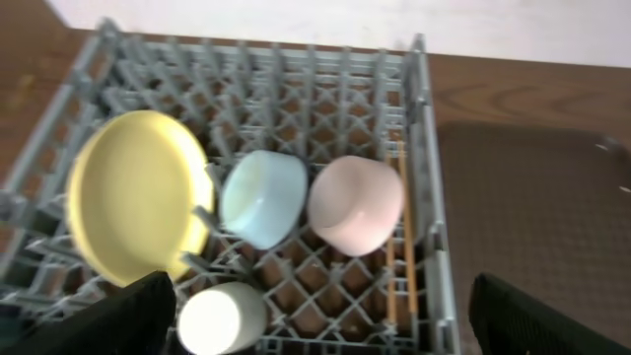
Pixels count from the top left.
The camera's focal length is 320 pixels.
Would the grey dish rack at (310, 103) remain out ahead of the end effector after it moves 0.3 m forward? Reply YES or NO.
YES

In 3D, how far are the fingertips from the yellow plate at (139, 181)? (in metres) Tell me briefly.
Close to 0.310 m.

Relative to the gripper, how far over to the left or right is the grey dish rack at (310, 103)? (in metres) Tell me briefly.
0.013 m to the left.

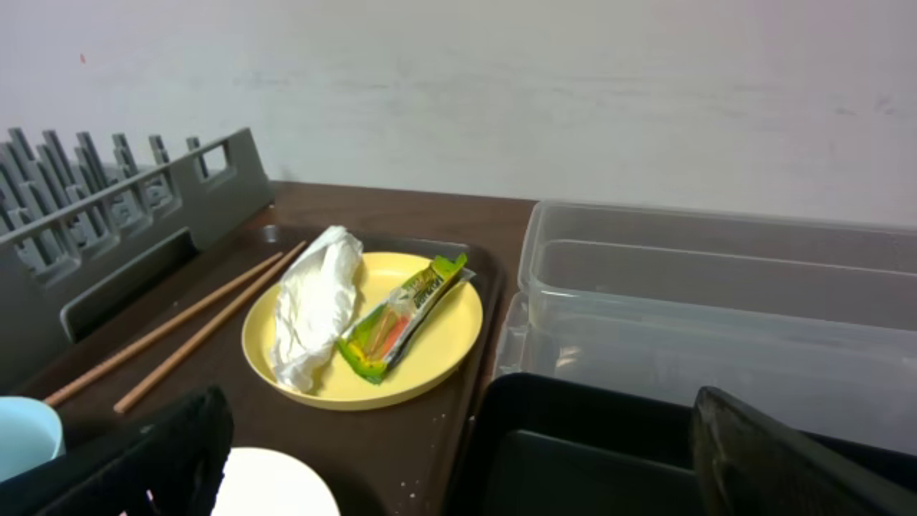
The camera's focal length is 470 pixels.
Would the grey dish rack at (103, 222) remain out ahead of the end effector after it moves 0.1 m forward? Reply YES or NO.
YES

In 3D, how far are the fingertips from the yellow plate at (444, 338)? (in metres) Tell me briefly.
Close to 0.274 m.

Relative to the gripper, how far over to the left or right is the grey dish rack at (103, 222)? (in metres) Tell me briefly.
0.302 m to the left.

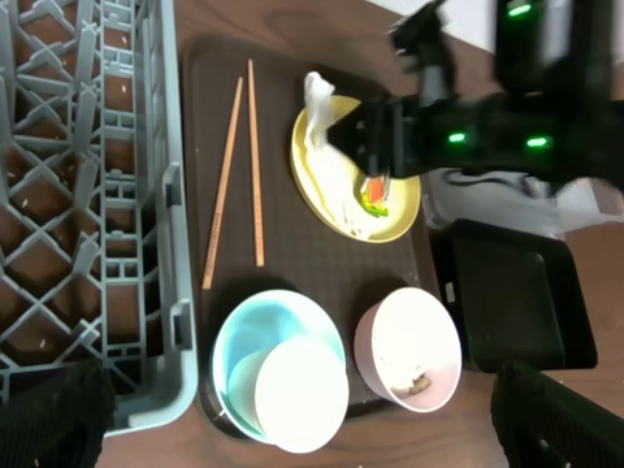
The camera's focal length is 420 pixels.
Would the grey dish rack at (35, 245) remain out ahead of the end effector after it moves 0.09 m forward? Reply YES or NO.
YES

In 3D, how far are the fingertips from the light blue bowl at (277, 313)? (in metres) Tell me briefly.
Close to 0.282 m.

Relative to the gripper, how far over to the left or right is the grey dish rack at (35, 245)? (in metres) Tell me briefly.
0.195 m to the left.

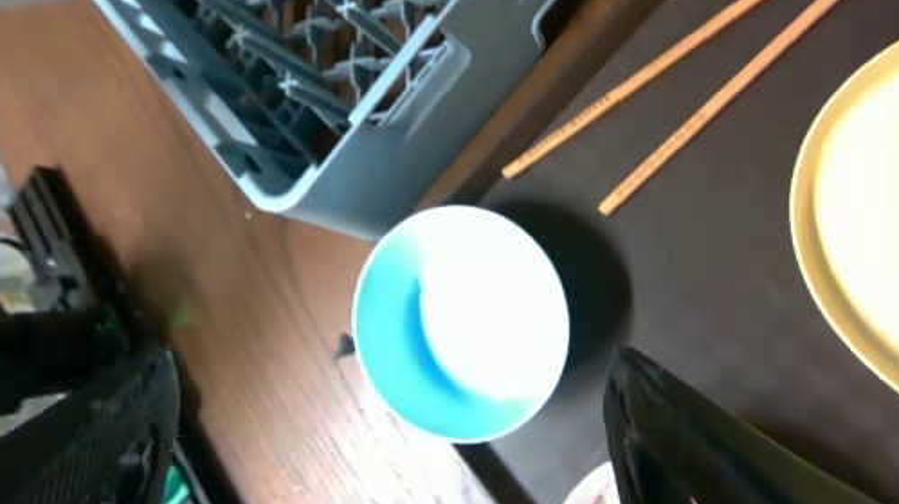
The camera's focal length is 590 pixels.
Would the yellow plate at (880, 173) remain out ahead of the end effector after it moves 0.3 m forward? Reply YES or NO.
NO

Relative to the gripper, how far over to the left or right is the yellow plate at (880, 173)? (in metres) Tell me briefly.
0.224 m to the right.

